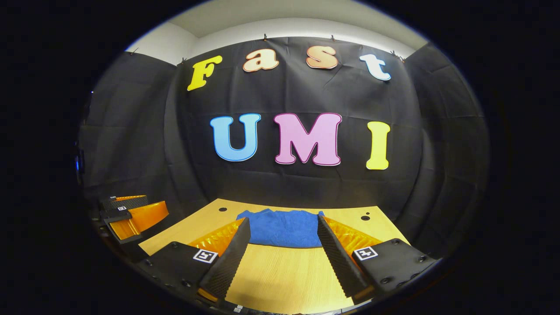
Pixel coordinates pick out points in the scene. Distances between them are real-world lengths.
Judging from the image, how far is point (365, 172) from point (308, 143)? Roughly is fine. About 390 mm
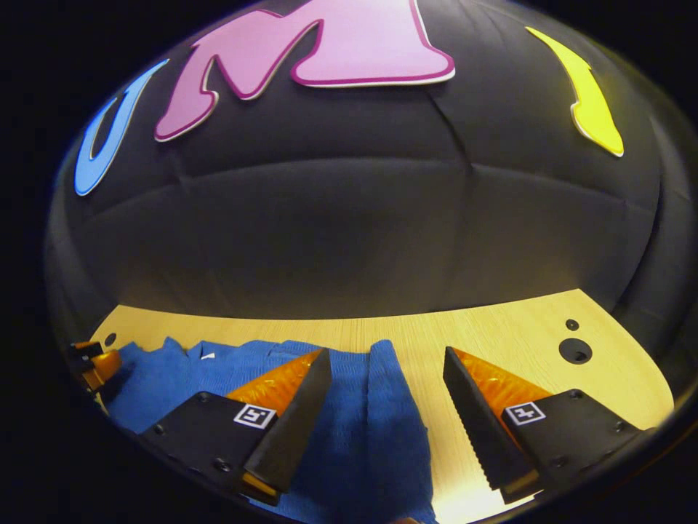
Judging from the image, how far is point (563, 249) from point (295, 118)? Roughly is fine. About 411 mm
